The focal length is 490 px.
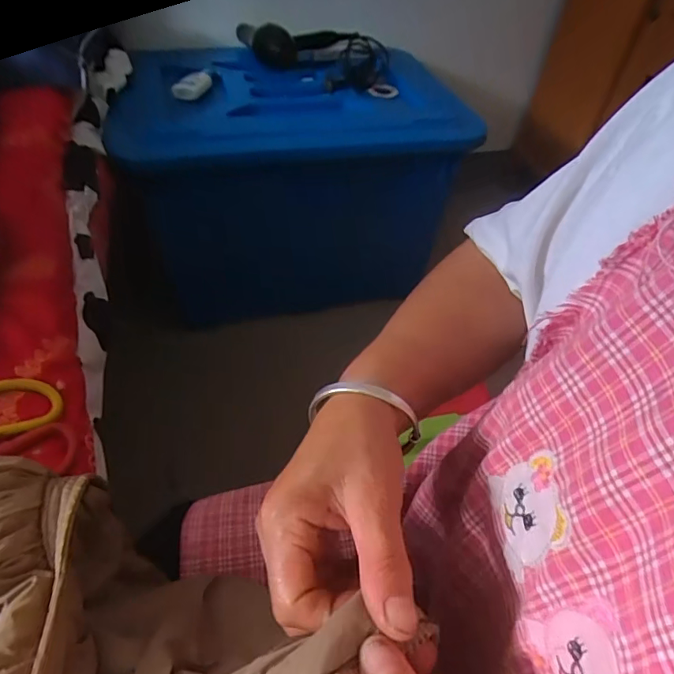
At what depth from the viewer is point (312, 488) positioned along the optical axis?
8.95 inches

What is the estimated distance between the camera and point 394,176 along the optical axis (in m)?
1.000

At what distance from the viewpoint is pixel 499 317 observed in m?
0.334

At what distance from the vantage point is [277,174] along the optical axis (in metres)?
0.955

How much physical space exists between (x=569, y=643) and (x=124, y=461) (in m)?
1.135

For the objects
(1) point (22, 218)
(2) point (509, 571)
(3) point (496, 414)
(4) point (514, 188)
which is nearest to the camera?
(2) point (509, 571)

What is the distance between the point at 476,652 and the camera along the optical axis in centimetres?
26.9

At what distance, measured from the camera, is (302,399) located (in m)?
1.174

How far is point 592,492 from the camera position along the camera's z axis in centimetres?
19.6

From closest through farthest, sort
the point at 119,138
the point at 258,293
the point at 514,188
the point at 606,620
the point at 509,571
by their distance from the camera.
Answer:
the point at 606,620 < the point at 509,571 < the point at 119,138 < the point at 258,293 < the point at 514,188

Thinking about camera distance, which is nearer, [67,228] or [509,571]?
[509,571]

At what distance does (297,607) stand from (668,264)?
0.667 feet

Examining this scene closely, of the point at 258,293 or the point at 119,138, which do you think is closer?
the point at 119,138

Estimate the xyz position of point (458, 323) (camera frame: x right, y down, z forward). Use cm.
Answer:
(7.8, -0.9, 31.6)

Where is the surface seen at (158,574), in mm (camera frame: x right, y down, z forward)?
(-124, 165, 342)

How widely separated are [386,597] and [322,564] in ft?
0.198

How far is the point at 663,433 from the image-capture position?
178 millimetres

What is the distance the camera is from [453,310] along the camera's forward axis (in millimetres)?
319

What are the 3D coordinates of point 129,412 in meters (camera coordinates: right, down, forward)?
(-0.475, 0.173, 1.130)

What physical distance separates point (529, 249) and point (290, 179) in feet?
2.449

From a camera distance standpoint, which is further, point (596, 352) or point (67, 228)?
point (67, 228)

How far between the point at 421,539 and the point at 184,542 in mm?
185

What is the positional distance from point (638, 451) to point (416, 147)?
886mm
